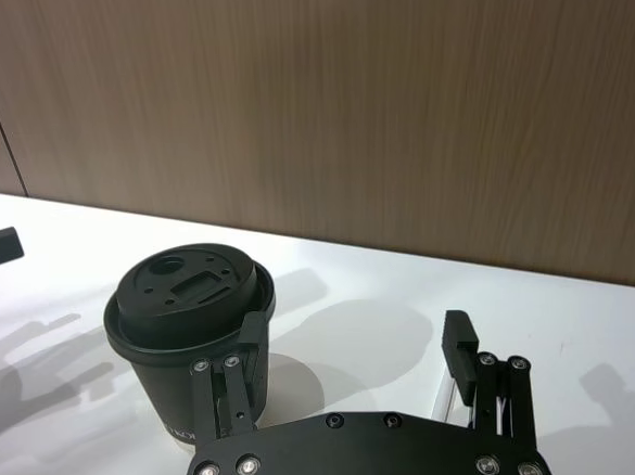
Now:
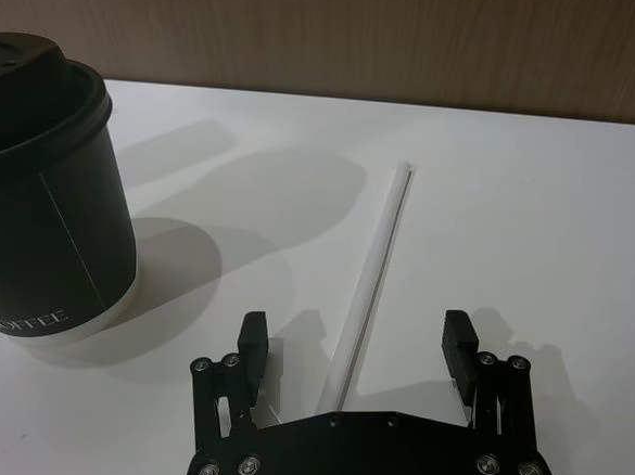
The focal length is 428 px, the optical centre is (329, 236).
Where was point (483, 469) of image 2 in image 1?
on the gripper
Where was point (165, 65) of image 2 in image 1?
[272, 221]
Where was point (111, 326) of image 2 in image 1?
hidden
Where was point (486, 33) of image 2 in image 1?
[529, 215]
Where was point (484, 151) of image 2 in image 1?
[530, 309]
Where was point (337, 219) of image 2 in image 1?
[410, 365]
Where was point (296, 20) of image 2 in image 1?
[378, 197]
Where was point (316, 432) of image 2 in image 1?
on the gripper
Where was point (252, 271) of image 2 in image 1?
[347, 405]
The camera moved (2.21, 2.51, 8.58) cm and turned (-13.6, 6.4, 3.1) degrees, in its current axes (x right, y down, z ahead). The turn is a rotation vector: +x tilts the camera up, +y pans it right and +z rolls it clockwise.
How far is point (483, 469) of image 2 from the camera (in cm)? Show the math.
Same point in image 1: it moves with the camera, so can't triangulate
Depth ≈ 9.9 cm
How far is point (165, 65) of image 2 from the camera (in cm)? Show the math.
Same point in image 1: (272, 221)
Lens distortion: small
Corrected for the turn = (272, 221) rotated by (13.6, -6.4, -3.1) degrees = (215, 120)
Disparity in y = 120 - 65 = 55 px
Pixels from centre = 120 - 236 = -116 px
Depth = (focal length × move down - pixels from centre × move ahead) / disparity = (428 × 2.51 - (-116) × 8.58) / 55 = (1074.28 - (-995.28)) / 55 = 2069.56 / 55 = 37.6 cm
